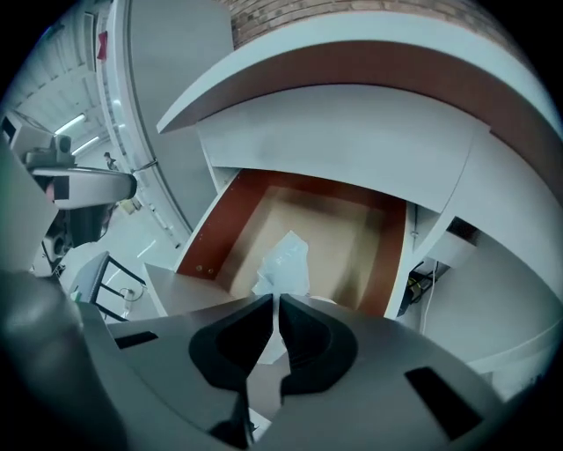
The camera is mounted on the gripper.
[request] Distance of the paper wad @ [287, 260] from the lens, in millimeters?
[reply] 114 millimeters
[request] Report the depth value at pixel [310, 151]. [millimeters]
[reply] 112 millimeters
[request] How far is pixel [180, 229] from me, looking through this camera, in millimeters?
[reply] 531 millimeters
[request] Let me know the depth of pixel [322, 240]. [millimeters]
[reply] 223 millimeters
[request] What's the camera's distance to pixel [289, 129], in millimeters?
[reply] 107 millimeters
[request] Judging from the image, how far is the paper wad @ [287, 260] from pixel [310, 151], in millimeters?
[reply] 103 millimeters
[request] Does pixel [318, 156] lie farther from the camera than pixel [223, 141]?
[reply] no
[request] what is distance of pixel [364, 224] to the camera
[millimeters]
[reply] 205 millimeters
